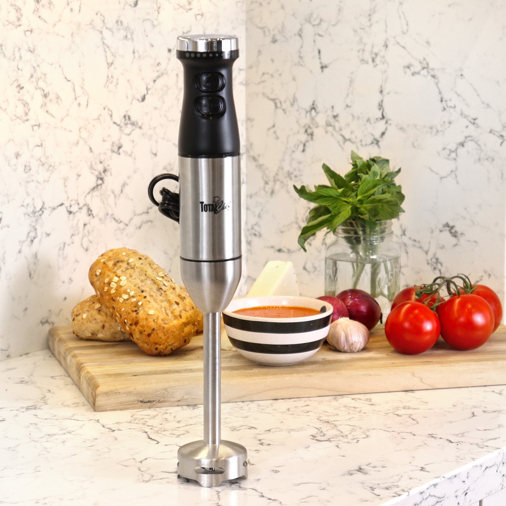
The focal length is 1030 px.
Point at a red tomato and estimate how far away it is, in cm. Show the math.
Position in the image: (412, 328)
Edge pixels: (384, 327), (440, 328)
Apparent size = √((440 − 384)² + (328 − 327)²) = 56 px
True size ≈ 6.6 cm
Distance from the camera = focal length × true size ÷ apparent size = 1030 × 6.6 ÷ 56 = 121.4 cm
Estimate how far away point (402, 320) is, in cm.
121.7
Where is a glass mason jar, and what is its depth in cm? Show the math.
Position in the image: (364, 262)
Edge pixels: (339, 226), (389, 311)
Apparent size = √((389 − 339)² + (311 − 226)²) = 99 px
True size ≈ 13.4 cm
Distance from the camera = focal length × true size ÷ apparent size = 1030 × 13.4 ÷ 99 = 139.4 cm
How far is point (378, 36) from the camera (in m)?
1.42
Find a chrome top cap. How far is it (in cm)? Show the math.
Position in the image: (207, 43)
Edge pixels: (177, 43), (237, 42)
Apparent size = √((237 − 177)² + (43 − 42)²) = 60 px
True size ≈ 5.1 cm
Distance from the camera = focal length × true size ÷ apparent size = 1030 × 5.1 ÷ 60 = 87.5 cm
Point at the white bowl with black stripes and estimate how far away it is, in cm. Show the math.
Position in the image: (277, 330)
Edge pixels: (227, 331), (327, 330)
Apparent size = √((327 − 227)² + (331 − 330)²) = 100 px
True size ≈ 11.4 cm
Distance from the camera = focal length × true size ÷ apparent size = 1030 × 11.4 ÷ 100 = 117.4 cm
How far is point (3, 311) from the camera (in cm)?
127.5
